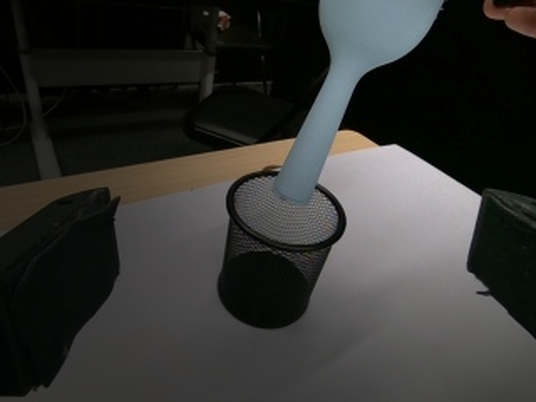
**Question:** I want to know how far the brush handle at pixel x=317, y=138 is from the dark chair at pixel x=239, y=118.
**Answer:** About 91 cm.

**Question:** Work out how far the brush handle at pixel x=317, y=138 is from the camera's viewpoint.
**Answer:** Its depth is about 25 cm.

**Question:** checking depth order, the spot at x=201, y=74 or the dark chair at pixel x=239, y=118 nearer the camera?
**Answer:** The closer one is the dark chair at pixel x=239, y=118.

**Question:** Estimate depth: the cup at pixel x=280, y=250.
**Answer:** It's about 24 cm away.

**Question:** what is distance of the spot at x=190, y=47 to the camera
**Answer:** About 204 cm.

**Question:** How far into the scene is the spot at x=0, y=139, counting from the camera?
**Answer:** The spot at x=0, y=139 sits about 150 cm away.

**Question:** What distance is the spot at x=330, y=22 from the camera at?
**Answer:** Maybe 22 cm.

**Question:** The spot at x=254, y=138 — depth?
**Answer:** Looks like 104 cm.

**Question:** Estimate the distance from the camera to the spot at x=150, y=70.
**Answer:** It's roughly 162 cm from the lens.

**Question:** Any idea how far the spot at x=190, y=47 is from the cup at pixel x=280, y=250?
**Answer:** My estimate is 206 cm.

